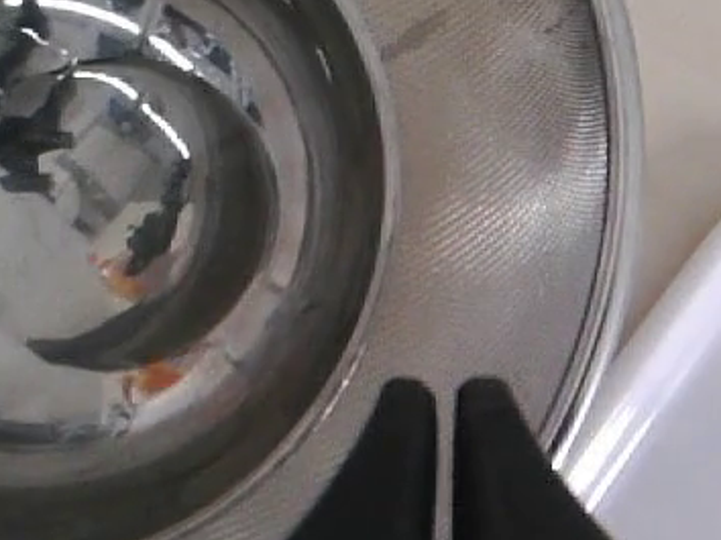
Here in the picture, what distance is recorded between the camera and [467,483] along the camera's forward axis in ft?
0.31

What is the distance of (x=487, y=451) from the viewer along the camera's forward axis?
0.10m

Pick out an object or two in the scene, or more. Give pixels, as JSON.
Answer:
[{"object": "bowl", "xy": [60, 186]}]

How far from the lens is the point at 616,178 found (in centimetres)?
17.3

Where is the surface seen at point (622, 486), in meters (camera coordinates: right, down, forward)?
(0.063, 0.052, 0.244)

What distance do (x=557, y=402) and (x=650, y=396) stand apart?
7.7cm

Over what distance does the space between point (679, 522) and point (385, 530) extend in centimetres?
17.9

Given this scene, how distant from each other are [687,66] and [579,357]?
111 mm

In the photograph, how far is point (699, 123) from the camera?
0.25m

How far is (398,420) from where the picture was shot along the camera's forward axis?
0.10 m

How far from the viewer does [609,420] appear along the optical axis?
239 millimetres

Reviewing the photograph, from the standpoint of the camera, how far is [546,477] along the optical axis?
93 mm

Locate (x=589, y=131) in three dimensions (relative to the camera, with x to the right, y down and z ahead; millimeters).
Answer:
(42, -25, 181)

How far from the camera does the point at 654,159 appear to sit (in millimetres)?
248
